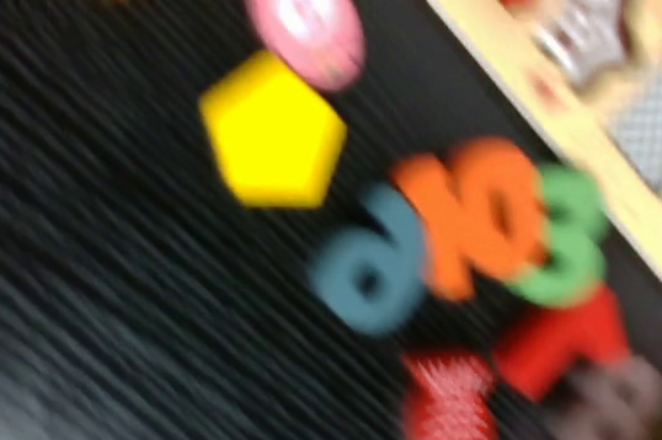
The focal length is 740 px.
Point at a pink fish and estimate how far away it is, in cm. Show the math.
Position in the image: (308, 35)
Edge pixels: (265, 46), (364, 46)
Size in the image = 364 - 265 = 99 px
Real size ≈ 2.9 cm
Distance = focal length × real size / size in the image = 740 × 2.9 / 99 = 21.7 cm
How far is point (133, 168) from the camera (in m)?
0.20
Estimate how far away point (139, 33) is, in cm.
19.7
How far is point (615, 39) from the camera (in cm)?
22.9
